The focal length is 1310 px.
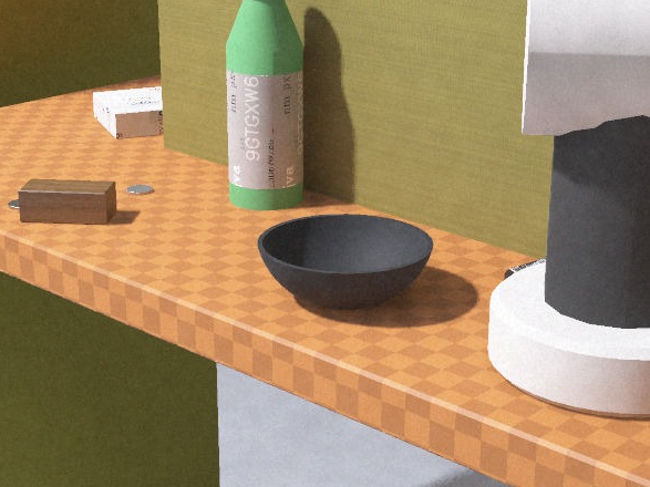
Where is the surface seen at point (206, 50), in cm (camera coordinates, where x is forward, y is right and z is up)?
(96.6, -8.7, 14.2)

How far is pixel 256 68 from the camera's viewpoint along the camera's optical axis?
2.793 ft

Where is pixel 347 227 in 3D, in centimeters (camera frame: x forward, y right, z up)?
(77.5, 1.3, 0.9)

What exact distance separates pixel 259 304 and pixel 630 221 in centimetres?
22.5

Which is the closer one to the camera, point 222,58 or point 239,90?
point 239,90

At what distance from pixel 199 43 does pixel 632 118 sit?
46.2 cm

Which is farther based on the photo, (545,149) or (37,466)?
(37,466)

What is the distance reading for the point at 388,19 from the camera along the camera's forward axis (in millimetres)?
835

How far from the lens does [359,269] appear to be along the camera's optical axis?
2.510 feet

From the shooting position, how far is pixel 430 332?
69.3cm

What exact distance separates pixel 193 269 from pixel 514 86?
22.0 cm

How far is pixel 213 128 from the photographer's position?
0.983 metres

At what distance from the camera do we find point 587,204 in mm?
601

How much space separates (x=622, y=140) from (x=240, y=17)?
346 mm

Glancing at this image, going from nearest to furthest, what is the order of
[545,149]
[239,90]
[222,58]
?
[545,149], [239,90], [222,58]

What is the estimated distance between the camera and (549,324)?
0.615 m

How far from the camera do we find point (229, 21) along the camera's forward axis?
3.085 feet
